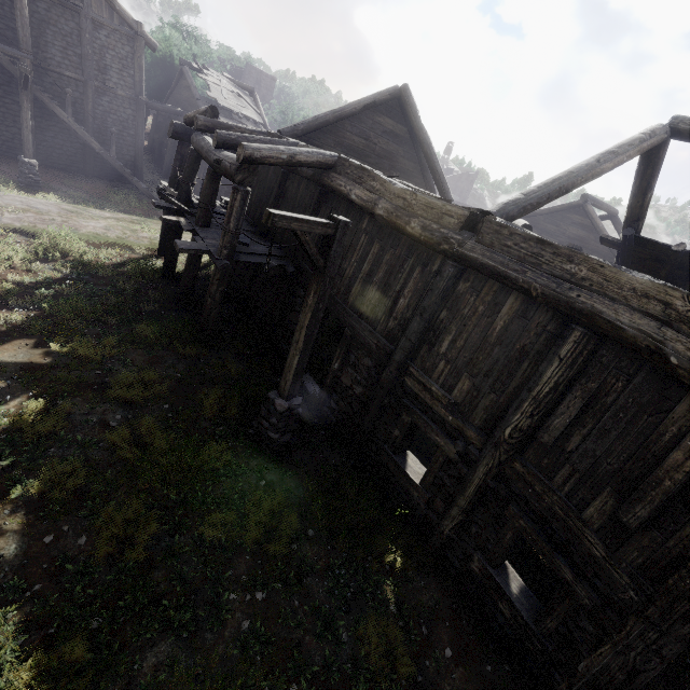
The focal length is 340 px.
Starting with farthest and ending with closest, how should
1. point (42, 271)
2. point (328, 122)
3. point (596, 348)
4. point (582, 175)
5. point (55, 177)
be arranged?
point (55, 177) → point (328, 122) → point (42, 271) → point (582, 175) → point (596, 348)

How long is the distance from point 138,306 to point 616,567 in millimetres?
12148

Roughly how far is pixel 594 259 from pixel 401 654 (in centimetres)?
592

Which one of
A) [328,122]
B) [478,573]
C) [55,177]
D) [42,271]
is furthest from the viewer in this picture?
[55,177]

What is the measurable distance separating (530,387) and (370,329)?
3509mm

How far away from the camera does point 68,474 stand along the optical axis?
534 centimetres

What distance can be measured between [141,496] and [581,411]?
655 centimetres

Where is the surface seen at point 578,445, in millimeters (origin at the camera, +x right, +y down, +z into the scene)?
(3142, 1357, 4645)

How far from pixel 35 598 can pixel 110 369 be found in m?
4.70

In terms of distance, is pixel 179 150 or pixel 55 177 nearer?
pixel 179 150

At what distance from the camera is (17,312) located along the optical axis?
8266mm

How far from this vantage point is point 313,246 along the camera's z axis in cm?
531

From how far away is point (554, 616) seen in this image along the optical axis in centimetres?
479

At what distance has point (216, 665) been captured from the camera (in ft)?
12.9

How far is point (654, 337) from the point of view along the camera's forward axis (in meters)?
4.02

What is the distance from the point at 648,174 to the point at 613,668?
9.95 metres

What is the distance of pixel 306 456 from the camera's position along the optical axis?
7438mm

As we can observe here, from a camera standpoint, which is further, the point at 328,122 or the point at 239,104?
the point at 239,104

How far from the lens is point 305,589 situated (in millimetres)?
5129

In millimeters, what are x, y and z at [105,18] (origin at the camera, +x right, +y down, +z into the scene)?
(-12374, -16824, 17797)

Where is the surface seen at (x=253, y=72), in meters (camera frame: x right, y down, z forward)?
(-10.89, -32.55, 41.25)

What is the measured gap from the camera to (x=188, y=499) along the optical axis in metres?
5.75

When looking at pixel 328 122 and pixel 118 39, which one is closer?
pixel 328 122
